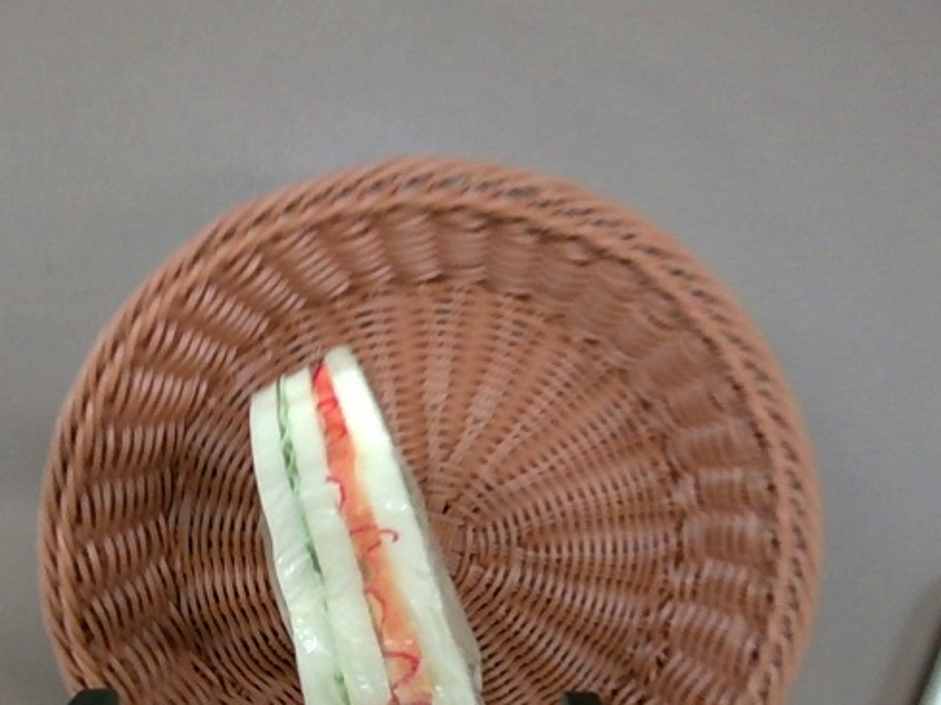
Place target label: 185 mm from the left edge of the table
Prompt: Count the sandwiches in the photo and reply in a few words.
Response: One sandwich

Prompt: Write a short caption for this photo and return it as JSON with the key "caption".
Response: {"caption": "A wrapped sandwich lying in a round brown wicker basket on a grey surface"}

Prompt: How would the gripper need to translate, in its own coordinates, for its tips to touch the basket seen at (627, 477)? Round it.
Response: Right: 11 cm / up: 2 cm / forward: 16 cm.

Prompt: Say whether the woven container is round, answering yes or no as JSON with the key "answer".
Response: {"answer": "yes"}

Prompt: Along the approach vector, what's the offset from the TCP to the sandwich seen at (360, 552)? Round it.
Response: Approximately 7 cm.

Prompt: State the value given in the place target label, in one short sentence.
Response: The place target label gives 185 mm.

